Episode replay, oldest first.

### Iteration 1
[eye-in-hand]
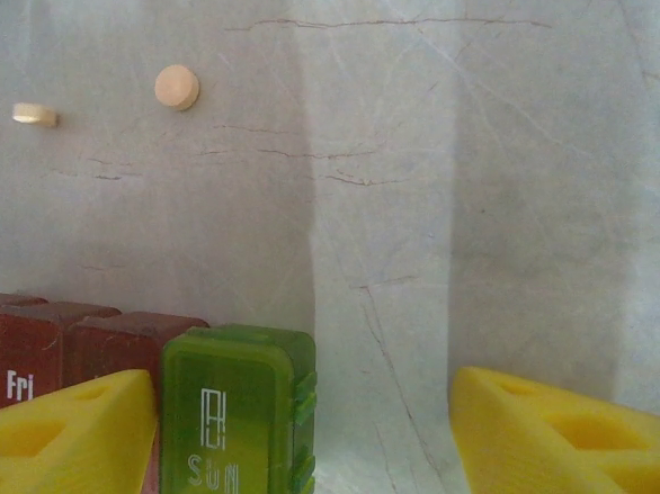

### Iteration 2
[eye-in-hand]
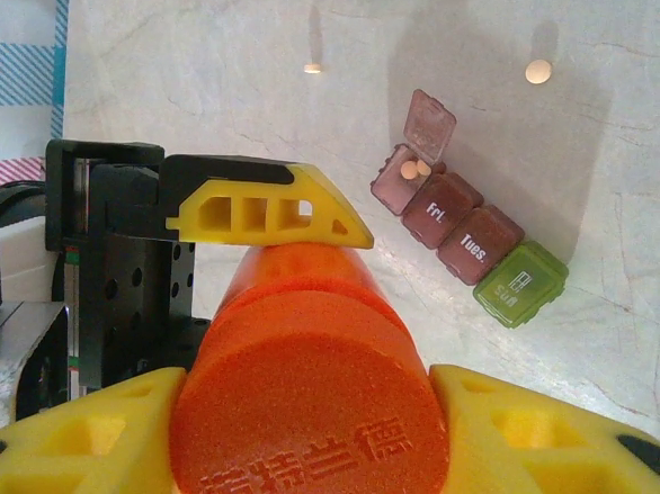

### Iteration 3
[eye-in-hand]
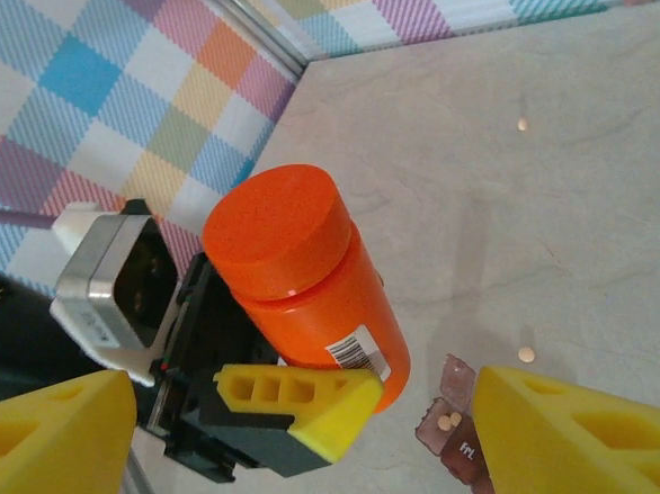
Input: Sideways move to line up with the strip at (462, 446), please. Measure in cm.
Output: 12.2 centimetres right
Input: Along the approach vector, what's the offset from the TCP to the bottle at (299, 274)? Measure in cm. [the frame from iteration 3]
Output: 4.9 centimetres
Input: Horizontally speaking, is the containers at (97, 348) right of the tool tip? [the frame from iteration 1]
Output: no
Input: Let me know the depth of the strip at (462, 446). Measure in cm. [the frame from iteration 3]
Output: 32.6 centimetres
